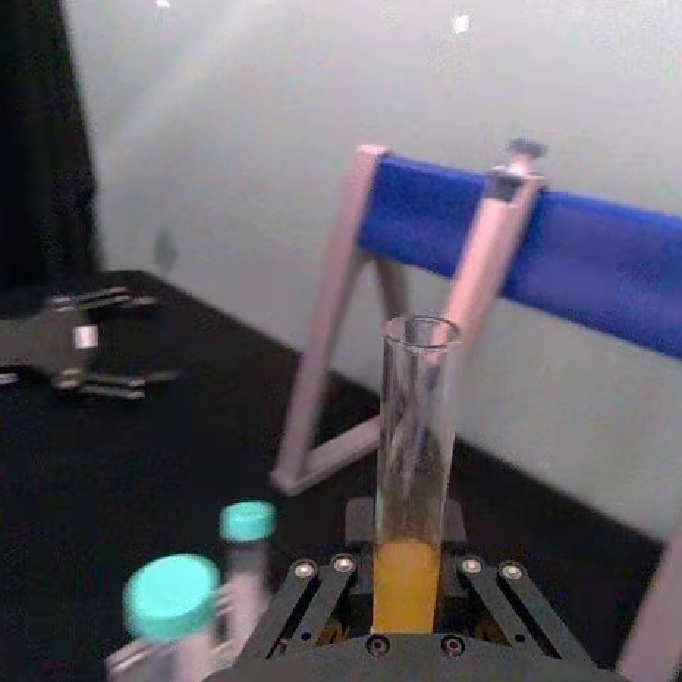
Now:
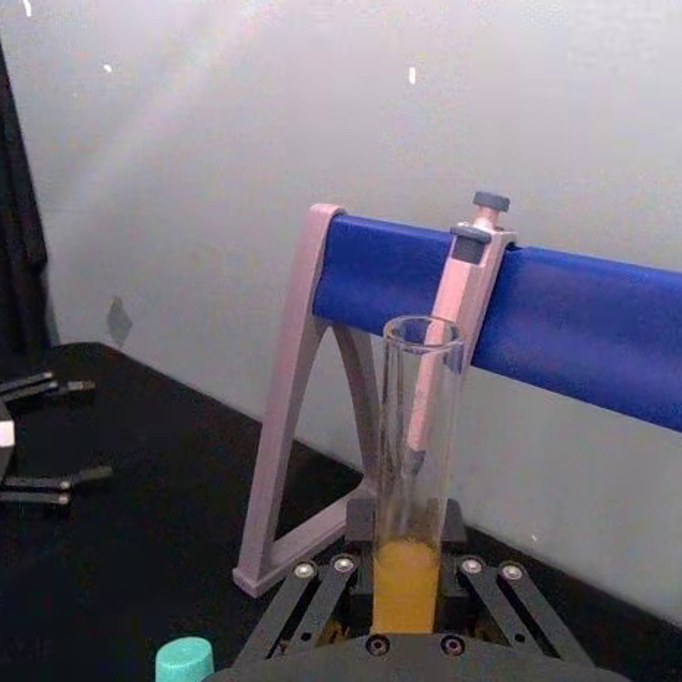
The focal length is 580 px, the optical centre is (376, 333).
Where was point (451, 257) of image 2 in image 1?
[485, 198]
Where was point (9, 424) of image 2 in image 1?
[92, 328]
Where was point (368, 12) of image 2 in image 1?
out of view
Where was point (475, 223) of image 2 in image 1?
[511, 167]
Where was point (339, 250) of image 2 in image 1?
[383, 188]
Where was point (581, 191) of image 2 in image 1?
[613, 142]
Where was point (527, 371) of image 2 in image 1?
[548, 304]
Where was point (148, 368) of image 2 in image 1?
[193, 297]
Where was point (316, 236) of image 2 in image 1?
[361, 176]
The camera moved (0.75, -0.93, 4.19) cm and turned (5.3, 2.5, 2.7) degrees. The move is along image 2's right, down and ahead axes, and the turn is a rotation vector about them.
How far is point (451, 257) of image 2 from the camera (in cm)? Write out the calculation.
Match in image 1: (485, 198)
Lens distortion: small
Corrected for the turn = (485, 198) rotated by (-5.3, -2.5, -2.7) degrees = (452, 250)
Shift in y = 250 - 257 = -7 px, too small to triangulate
Depth ~ 28.4 cm
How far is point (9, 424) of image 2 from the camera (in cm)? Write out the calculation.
Match in image 1: (92, 328)
Lens distortion: small
Corrected for the turn = (92, 328) rotated by (-5.3, -2.5, -2.7) degrees = (60, 397)
Shift in x = 60 - 9 = 51 px
Pixels from centre = 60 - 376 = -316 px
Depth = (focal length * move right - pixels from centre * move ahead) / shift = (580 * 0.75 - (-316) * 4.19) / 51 = (435 - (-1324.04)) / 51 = 1759.04 / 51 = 34.5 cm
